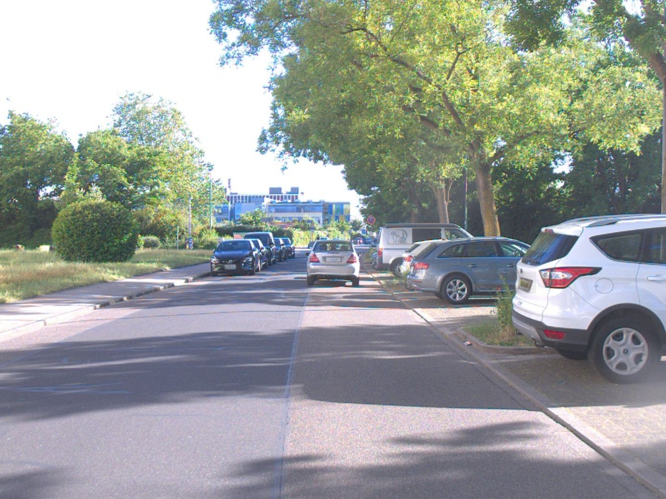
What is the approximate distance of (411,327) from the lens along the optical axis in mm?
13541

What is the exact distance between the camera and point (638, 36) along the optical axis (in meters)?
10.8

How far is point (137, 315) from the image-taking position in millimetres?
15286

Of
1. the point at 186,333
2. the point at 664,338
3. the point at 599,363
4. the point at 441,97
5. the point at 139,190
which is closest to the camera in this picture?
the point at 664,338

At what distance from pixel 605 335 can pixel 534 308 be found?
2.65ft

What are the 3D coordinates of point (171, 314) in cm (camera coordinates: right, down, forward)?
(-309, 119, 1522)

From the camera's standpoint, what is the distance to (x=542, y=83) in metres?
24.0

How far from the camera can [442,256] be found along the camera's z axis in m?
18.8

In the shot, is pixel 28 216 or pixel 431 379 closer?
pixel 431 379

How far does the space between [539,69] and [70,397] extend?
19399 mm

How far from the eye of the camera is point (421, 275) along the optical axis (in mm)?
18719

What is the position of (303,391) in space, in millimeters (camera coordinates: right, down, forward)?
(-293, 1329, 7873)

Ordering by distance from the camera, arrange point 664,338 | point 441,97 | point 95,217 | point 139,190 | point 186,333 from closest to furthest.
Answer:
1. point 664,338
2. point 186,333
3. point 441,97
4. point 95,217
5. point 139,190

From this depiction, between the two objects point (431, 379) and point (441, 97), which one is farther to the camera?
point (441, 97)

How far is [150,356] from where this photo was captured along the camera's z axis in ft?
32.5

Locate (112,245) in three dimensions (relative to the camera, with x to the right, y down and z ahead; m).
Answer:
(-9.67, -0.16, 34.76)

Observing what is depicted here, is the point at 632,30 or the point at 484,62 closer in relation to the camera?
the point at 632,30

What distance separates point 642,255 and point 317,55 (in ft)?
65.8

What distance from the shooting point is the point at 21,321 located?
13990 mm

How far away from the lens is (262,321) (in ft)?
45.8

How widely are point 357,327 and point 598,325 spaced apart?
17.9ft

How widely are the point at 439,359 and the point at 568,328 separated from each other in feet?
6.28

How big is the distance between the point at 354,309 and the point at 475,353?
6137mm
